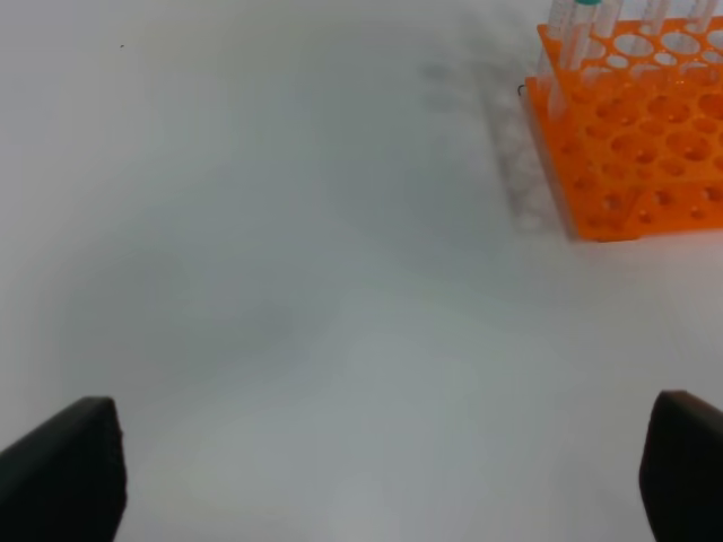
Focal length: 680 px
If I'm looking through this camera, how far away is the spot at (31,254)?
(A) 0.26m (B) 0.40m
B
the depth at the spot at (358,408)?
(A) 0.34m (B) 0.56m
A
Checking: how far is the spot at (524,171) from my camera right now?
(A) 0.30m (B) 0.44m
B
